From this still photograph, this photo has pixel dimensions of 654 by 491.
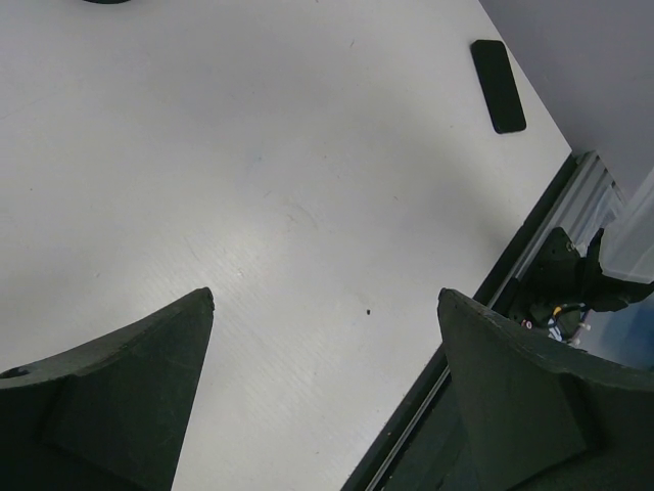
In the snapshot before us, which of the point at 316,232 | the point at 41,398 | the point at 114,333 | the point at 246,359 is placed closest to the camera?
the point at 41,398

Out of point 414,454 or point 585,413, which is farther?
point 414,454

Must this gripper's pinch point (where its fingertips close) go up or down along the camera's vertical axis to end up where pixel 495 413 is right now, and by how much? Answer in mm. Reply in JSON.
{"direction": "down", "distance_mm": 23}

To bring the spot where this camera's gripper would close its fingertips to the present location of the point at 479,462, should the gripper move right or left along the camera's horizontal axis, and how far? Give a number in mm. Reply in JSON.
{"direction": "right", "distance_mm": 43}

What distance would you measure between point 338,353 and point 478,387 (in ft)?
1.04

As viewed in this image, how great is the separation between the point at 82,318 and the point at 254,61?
0.30 meters

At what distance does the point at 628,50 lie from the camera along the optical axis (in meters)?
0.59

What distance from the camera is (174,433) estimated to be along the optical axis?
11.2cm

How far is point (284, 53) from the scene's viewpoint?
0.44 metres

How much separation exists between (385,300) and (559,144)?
1.506 ft

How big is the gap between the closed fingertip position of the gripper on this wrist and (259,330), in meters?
0.25

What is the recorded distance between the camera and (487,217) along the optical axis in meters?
0.56

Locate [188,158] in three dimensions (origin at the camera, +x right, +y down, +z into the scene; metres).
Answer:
(-0.132, -0.088, 0.374)

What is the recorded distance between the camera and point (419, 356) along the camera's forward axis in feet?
1.53

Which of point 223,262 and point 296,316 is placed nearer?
point 223,262

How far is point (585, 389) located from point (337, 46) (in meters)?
0.50

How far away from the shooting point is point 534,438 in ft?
0.26

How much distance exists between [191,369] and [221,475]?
274 mm

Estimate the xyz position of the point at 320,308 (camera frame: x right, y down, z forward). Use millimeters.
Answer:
(-9, 58, 415)

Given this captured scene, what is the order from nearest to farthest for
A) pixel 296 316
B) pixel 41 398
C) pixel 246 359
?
pixel 41 398 < pixel 246 359 < pixel 296 316

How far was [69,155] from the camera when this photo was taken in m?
0.33

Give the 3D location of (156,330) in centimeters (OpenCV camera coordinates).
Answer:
(-4.4, 2.0, 10.2)

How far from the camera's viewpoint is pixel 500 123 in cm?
59.7

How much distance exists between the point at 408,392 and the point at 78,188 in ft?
1.26

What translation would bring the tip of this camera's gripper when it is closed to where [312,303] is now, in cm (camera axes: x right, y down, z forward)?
(-1.6, 3.5, 26.2)

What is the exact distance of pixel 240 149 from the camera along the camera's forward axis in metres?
0.40

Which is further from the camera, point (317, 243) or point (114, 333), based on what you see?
point (317, 243)
